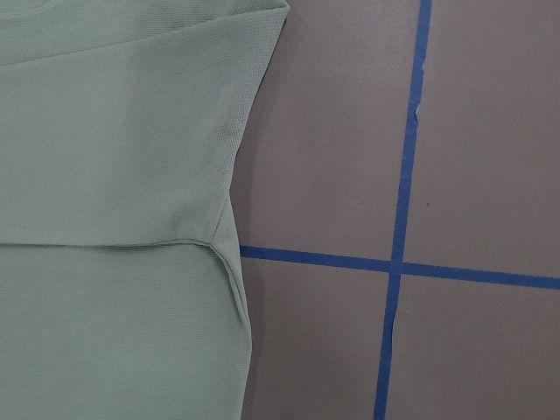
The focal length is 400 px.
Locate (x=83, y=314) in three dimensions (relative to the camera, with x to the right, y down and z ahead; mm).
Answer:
(-171, 92, 349)

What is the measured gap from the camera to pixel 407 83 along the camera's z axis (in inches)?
13.72

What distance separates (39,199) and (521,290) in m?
0.423

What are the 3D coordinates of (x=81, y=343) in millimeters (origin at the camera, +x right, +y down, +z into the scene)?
(-172, 116, 349)

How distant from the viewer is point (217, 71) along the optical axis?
0.350 m

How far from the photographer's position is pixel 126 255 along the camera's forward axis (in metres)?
0.350

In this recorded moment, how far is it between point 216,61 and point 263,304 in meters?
0.214

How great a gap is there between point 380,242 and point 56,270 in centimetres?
28.1

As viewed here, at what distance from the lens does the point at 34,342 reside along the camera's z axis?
349 millimetres

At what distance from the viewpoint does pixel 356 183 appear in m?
0.349

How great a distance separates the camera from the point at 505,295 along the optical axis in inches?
13.61

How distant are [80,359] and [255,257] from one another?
175 mm

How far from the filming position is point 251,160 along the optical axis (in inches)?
13.87

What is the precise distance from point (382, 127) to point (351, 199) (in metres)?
0.068

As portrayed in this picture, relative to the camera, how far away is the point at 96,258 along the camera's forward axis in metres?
0.350

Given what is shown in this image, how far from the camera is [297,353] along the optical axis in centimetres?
34.9

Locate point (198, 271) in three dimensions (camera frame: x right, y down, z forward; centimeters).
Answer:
(-7.2, 5.4, 34.9)

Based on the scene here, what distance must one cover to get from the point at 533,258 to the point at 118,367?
368 mm
